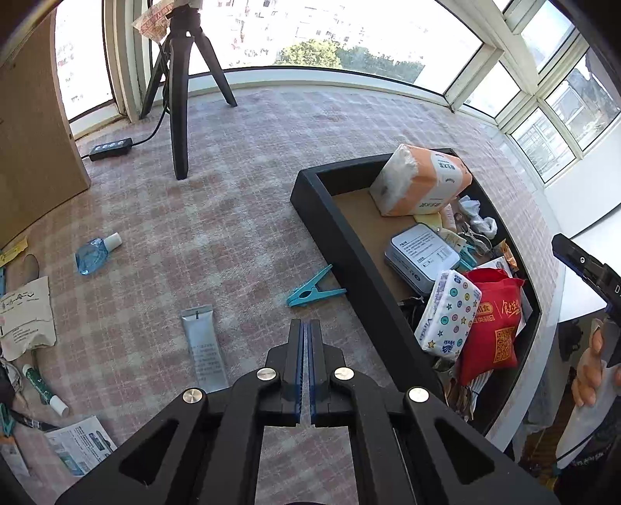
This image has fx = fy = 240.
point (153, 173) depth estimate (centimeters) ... 22
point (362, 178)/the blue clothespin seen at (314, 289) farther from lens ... point (362, 178)
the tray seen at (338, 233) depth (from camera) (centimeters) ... 20
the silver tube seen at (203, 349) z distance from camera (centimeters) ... 17
